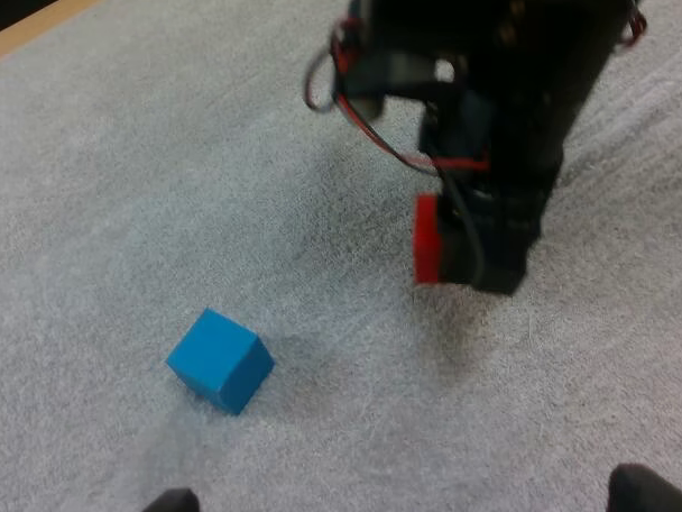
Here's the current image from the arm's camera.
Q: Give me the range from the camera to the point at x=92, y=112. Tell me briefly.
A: Maybe 420 mm.
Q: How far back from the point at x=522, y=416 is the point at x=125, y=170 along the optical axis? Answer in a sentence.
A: I'd say 101 mm.
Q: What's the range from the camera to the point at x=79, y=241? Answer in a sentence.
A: That's 366 mm.
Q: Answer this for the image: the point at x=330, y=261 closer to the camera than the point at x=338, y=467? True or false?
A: false
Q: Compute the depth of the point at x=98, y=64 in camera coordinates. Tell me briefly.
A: Estimated at 444 mm.
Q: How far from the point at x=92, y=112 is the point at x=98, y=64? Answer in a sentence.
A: That's roughly 43 mm.
